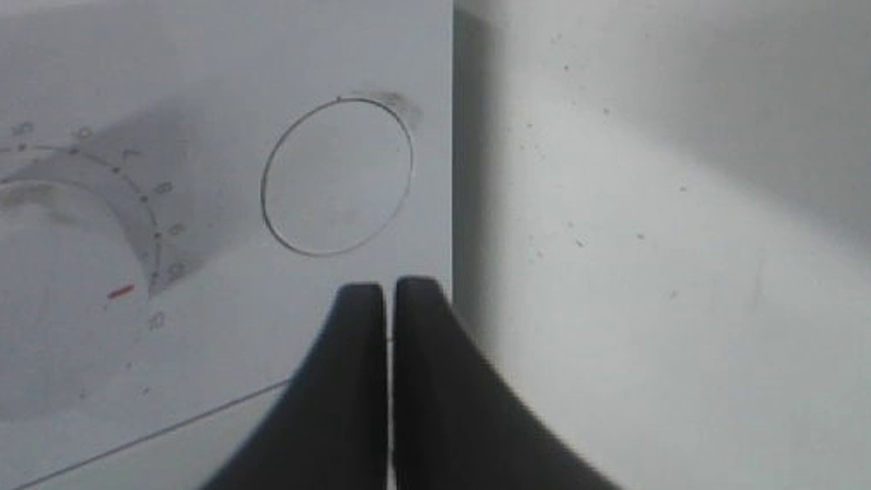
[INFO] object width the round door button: 3.2 cm
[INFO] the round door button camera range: 17.5 cm
